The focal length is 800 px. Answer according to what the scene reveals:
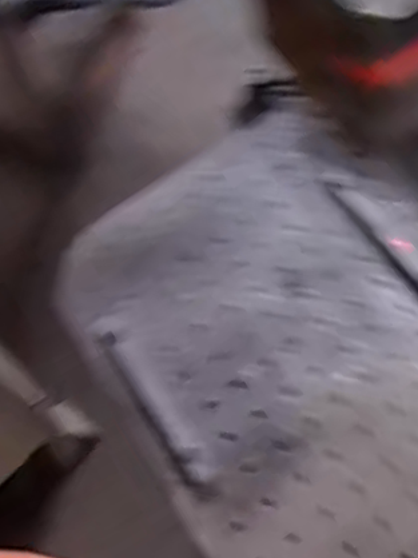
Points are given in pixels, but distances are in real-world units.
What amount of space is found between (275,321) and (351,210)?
0.10 meters

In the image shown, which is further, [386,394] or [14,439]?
[14,439]

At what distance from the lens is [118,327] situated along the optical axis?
1.903ft

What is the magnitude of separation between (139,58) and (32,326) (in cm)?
54.7

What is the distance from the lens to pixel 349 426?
53.7 cm

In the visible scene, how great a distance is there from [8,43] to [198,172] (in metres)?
0.94

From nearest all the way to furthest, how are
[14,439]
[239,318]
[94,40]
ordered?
1. [239,318]
2. [14,439]
3. [94,40]

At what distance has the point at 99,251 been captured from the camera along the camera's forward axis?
0.61 meters

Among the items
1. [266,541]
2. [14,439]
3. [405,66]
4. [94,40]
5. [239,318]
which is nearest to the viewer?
[405,66]

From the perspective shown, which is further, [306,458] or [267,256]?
[267,256]

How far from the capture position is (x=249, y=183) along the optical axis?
1.999ft

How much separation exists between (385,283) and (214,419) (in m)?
0.15

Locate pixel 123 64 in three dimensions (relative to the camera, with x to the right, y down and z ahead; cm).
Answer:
(-16.8, -41.6, 153.5)

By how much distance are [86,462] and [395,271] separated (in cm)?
86.9

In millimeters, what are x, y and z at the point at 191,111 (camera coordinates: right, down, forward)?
(-35, -332, 1571)

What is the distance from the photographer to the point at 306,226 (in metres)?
0.59

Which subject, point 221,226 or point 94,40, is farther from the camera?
point 94,40

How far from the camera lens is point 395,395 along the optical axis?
0.54 metres

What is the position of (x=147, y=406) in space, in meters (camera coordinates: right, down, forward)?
(-0.041, 0.084, 0.559)

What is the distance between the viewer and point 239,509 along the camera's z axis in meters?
0.52

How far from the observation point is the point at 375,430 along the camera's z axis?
0.53 meters

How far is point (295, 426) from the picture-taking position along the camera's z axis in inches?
21.30

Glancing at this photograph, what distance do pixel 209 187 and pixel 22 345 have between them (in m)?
0.98
